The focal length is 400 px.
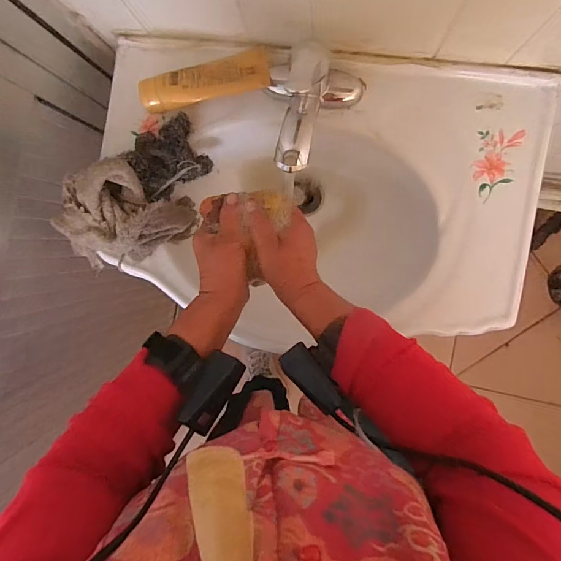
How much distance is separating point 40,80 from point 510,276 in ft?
2.201

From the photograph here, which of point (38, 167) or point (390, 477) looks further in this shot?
point (38, 167)

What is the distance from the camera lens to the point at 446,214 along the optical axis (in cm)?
52.6

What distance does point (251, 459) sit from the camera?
295 mm

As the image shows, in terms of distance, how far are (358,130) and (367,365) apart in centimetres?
32.5

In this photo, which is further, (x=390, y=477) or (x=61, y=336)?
(x=61, y=336)

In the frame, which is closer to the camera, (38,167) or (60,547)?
(60,547)

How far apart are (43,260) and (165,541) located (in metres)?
0.488

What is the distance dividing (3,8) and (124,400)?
18.18 inches

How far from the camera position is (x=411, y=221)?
56.1 cm

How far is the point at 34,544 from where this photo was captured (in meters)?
0.274

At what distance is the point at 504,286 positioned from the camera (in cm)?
51.9

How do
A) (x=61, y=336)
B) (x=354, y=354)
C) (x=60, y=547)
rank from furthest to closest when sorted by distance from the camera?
(x=61, y=336) > (x=354, y=354) > (x=60, y=547)

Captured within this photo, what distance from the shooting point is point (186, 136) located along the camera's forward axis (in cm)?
54.9

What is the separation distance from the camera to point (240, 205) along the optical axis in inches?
16.60

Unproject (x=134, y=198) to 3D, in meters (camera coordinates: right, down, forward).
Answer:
(-0.200, -0.114, 0.526)

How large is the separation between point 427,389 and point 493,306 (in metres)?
0.245

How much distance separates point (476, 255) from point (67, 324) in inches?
25.80

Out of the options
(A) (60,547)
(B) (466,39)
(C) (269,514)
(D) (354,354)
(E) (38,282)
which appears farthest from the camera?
(E) (38,282)

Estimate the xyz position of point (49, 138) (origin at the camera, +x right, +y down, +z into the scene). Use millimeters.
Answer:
(-332, -206, 541)

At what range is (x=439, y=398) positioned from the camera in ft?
1.085

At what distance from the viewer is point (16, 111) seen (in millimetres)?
475

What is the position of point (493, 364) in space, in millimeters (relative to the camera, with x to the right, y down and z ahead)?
(676, 256, 1335)
